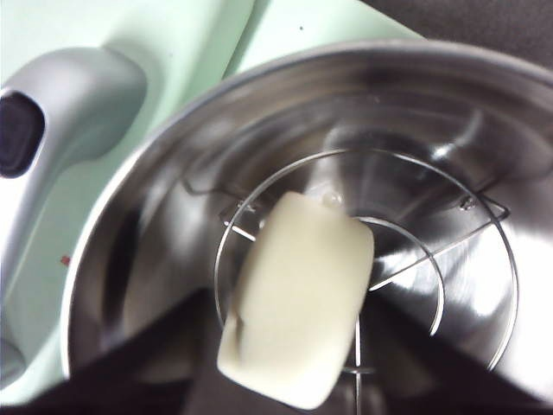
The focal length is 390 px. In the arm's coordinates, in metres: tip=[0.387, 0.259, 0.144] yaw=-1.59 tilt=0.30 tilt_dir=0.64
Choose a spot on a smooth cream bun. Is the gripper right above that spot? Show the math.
Smooth cream bun: at (298, 295)
Going straight down, the gripper lands at: (286, 299)
Gap right in the picture ≈ 0.006 m
Gap up in the picture ≈ 0.009 m
Picture right, in the arm's axes = (cos(yaw), sin(yaw)) = (cos(-1.59), sin(-1.59)) = (-0.019, -1.000)
Picture up, in the arm's axes = (-sin(yaw), cos(yaw)) = (1.000, -0.019)
Move = gap right · picture right + gap up · picture up = 0.006 · (-0.019, -1.000) + 0.009 · (1.000, -0.019) = (0.009, -0.006) m
Target = tip + move = (0.387, 0.259) + (0.009, -0.006) = (0.396, 0.253) m
Distance to move = √(0.009² + (-0.006)²) = 0.011 m
Lined up (within 0.02 m)? 0.011 < 0.02, so yes
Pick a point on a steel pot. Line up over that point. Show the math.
Steel pot: at (156, 199)
Going straight down, the gripper lands at: (286, 299)
Gap right in the picture ≈ -0.032 m
Gap up in the picture ≈ 0.033 m
Picture right, in the arm's axes = (cos(yaw), sin(yaw)) = (cos(-1.59), sin(-1.59)) = (-0.019, -1.000)
Picture up, in the arm's axes = (-sin(yaw), cos(yaw)) = (1.000, -0.019)
Move = gap right · picture right + gap up · picture up = -0.032 · (-0.019, -1.000) + 0.033 · (1.000, -0.019) = (0.034, 0.031) m
Target = tip + move = (0.387, 0.259) + (0.034, 0.031) = (0.421, 0.290) m
Distance to move = √(0.034² + 0.031²) = 0.046 m
Already lined up (within 0.02 m)? 0.046 ≥ 0.02, so no
